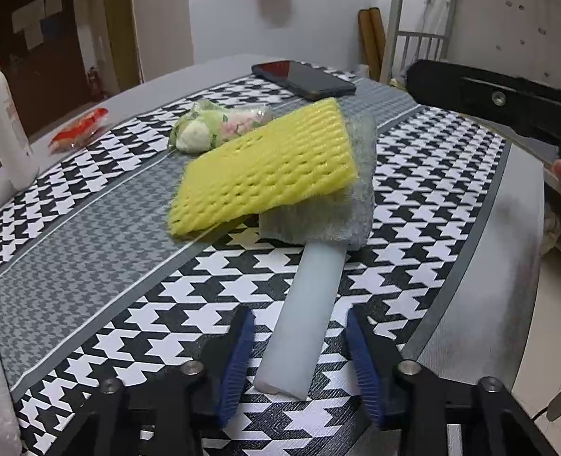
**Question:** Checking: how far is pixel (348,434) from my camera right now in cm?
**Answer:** roughly 9.2 cm

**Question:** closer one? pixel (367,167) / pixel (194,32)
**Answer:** pixel (367,167)

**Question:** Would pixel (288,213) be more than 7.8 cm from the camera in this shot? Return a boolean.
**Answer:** true

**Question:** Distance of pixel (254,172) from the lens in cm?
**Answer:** roughly 14.8 cm

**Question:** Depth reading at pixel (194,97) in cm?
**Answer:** roughly 33.6 cm

